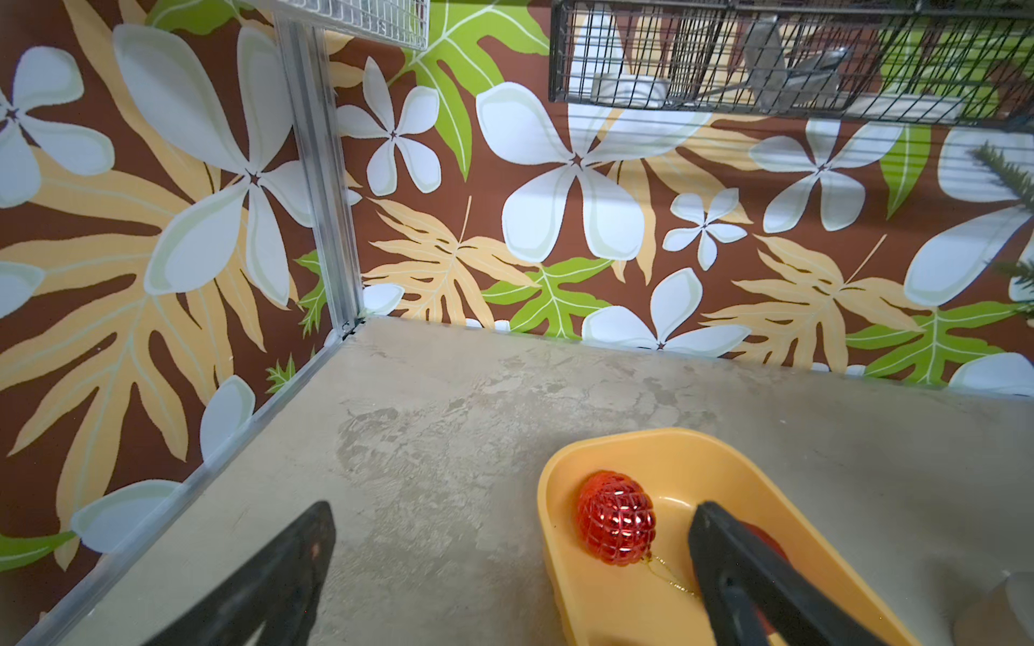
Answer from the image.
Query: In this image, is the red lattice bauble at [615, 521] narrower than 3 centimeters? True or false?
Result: False.
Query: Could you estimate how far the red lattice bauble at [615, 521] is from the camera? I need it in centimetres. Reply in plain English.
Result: In this image, the depth of the red lattice bauble at [615, 521] is roughly 24.3 centimeters.
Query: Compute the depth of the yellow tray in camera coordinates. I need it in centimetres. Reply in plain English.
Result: Along the camera's viewing axis, the yellow tray is 23.8 centimeters out.
